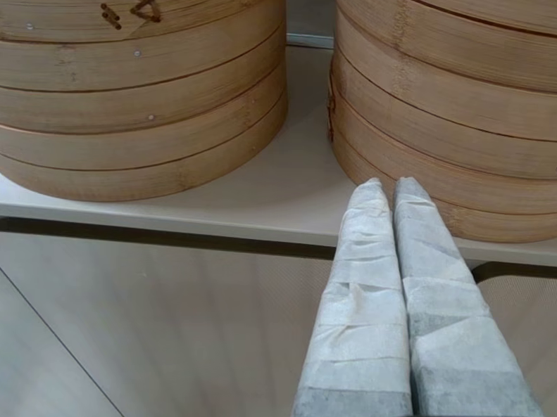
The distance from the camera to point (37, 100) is 30.9 cm.
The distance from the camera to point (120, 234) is 37.9 cm.
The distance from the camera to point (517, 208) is 27.1 cm.
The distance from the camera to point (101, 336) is 49.7 cm.
